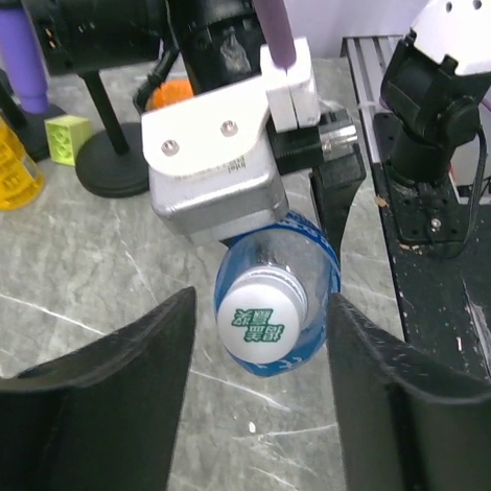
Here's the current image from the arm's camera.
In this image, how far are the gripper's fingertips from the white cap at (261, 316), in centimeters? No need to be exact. It's 1 centimeter.
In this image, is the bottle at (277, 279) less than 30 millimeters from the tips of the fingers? Yes.
